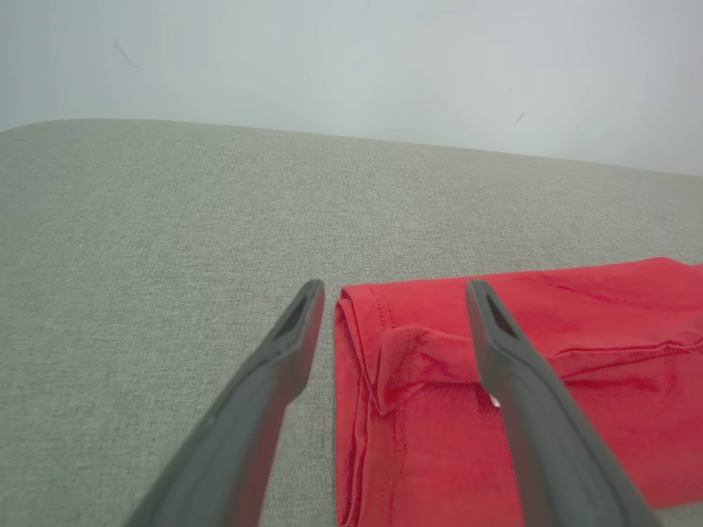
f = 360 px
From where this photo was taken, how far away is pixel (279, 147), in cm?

About 33.4 cm.

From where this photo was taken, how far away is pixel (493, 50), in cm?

About 46.3 cm.

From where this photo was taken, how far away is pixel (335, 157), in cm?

About 32.7 cm.

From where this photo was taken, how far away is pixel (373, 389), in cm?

About 15.7 cm.

